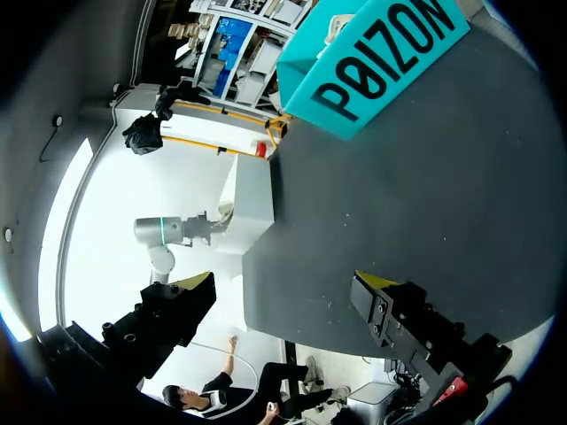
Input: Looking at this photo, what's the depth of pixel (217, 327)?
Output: 54.0 inches.
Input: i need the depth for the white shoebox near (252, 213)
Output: 23.9 inches.
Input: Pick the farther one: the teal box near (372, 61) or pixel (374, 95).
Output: Pixel (374, 95).
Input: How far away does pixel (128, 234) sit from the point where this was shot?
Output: 51.6 inches.
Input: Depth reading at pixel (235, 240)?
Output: 28.8 inches.
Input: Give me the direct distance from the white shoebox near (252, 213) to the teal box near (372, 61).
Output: 21.0 inches.
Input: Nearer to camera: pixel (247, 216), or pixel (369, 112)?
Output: Pixel (369, 112).
